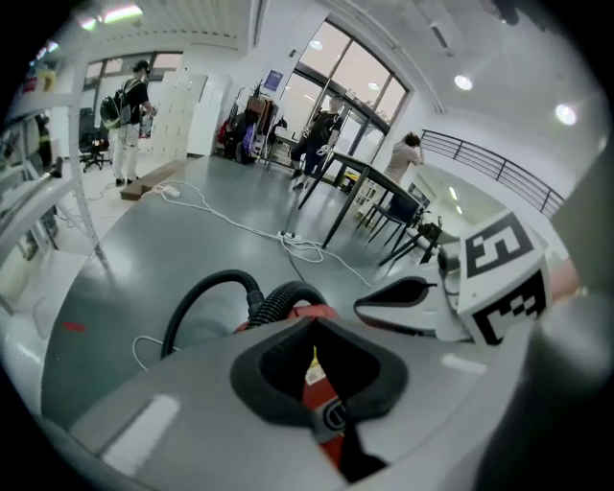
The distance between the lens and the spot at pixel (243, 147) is 242.5 cm.
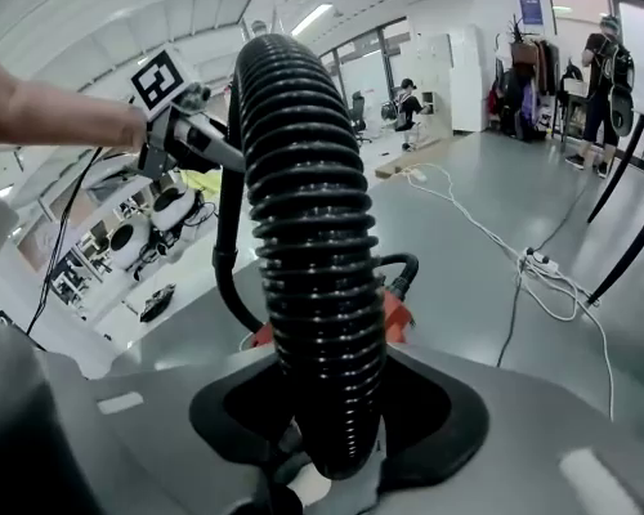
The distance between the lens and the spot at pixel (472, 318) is 59.2 cm.
